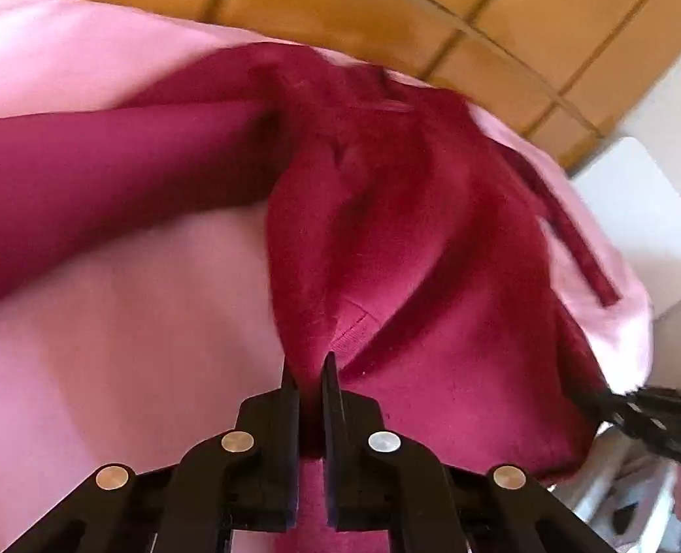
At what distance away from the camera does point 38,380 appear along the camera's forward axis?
13.2 centimetres

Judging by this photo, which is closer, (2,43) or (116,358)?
(116,358)

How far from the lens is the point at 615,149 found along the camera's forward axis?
977mm

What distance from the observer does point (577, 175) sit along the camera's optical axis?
1083 millimetres

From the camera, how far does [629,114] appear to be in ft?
3.10

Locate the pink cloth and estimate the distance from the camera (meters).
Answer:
(16, 416), 0.117 meters

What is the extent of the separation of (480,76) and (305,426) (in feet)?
2.63

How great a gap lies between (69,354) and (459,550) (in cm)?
16.8

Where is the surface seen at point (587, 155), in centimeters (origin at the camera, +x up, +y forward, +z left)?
(37.5, 106.5, -79.6)

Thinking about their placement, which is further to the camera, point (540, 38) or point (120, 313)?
point (540, 38)

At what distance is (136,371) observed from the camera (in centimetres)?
16.1

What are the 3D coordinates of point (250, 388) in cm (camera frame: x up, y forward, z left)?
(-5.5, 18.8, 4.3)

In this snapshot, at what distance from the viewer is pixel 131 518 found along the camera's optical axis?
0.06m

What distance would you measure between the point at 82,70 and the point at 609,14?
0.97 m

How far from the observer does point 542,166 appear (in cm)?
83.5

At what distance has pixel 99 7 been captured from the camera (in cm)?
30.0

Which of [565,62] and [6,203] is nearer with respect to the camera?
[6,203]

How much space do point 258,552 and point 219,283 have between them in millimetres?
140
